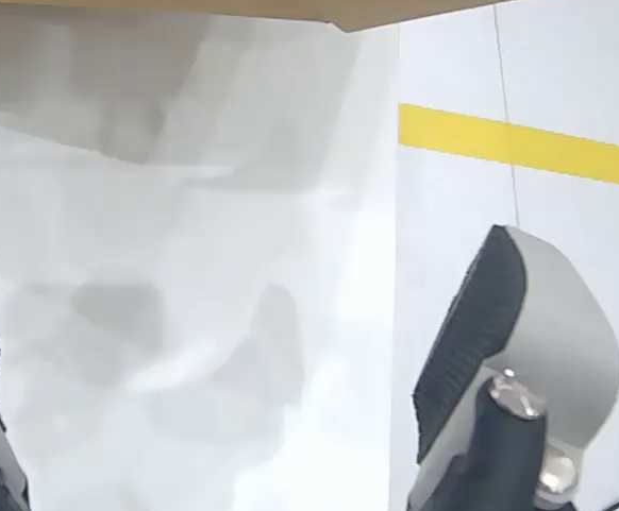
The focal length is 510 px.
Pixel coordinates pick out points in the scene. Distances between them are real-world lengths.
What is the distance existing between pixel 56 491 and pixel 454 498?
19.1 centimetres

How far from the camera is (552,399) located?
0.284 ft

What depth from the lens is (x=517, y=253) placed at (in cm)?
9.6

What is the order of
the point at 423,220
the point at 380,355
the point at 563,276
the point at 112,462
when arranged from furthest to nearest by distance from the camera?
the point at 423,220 > the point at 380,355 > the point at 112,462 > the point at 563,276

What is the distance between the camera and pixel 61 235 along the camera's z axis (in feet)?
0.751

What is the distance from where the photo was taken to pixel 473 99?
3.761 ft

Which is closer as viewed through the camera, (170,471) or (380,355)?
(170,471)

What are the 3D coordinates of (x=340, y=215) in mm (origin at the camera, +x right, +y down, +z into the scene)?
(12, -19, 267)

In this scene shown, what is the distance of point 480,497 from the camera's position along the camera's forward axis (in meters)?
0.073

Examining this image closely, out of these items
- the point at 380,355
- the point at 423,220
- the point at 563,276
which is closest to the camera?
the point at 563,276

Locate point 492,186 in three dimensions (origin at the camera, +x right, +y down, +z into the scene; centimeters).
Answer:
(36.9, -13.8, 112.0)

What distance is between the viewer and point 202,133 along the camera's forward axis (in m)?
0.259

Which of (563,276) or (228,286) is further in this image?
(228,286)

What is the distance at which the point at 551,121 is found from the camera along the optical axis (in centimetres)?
117.4

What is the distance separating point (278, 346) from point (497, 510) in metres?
0.176

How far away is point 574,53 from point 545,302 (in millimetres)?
1366

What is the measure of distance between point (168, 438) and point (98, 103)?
16.6cm

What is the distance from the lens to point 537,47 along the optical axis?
121.5 cm

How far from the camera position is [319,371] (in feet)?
0.804

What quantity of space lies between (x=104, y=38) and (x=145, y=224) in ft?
0.362

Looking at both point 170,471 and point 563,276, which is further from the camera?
point 170,471

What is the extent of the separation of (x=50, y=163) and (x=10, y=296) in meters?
0.067

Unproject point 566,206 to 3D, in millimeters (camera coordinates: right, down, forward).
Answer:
(525, -98, 1142)
